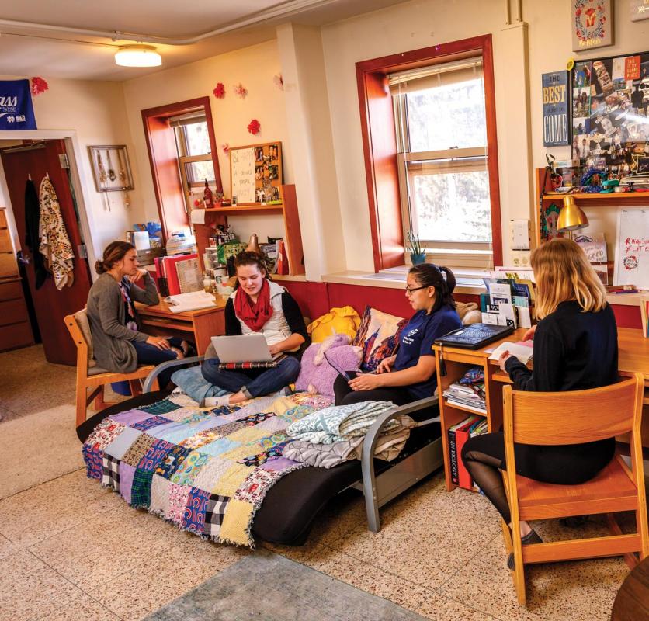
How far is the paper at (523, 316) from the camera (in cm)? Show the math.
Opposite edges: (522, 306), (526, 328)
Physical span ≈ 11.2 cm
Span in pixels = √((526 − 522)² + (328 − 306)²) = 22 px
Focal length ≈ 660 px
Depth = focal length × physical span / span in pixels = 660 × 11.2 / 22 = 336.0 cm
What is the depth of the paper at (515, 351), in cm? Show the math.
Opposite edges: (490, 354), (533, 352)
Physical span ≈ 18.7 cm
Span in pixels = √((533 − 490)² + (354 − 352)²) = 43 px
Depth = focal length × physical span / span in pixels = 660 × 18.7 / 43 = 287.0 cm
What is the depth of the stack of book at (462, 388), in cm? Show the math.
Opposite edges: (478, 366), (478, 411)
Physical span ≈ 21.2 cm
Span in pixels = 411 − 366 = 45 px
Depth = focal length × physical span / span in pixels = 660 × 21.2 / 45 = 310.9 cm
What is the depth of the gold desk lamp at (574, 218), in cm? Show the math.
Opposite edges: (571, 194), (571, 237)
Physical span ≈ 20.4 cm
Span in pixels = 237 − 194 = 43 px
Depth = focal length × physical span / span in pixels = 660 × 20.4 / 43 = 313.1 cm
